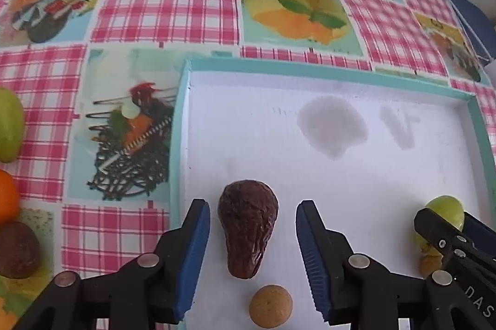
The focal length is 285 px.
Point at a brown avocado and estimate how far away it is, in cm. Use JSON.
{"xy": [247, 228], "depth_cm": 14.4}
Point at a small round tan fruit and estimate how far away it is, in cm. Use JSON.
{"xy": [269, 305], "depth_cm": 13.5}
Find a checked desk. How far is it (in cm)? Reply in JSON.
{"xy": [161, 0], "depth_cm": 22.3}
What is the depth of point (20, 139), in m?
0.147
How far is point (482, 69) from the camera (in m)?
0.311
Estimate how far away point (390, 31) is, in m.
0.275
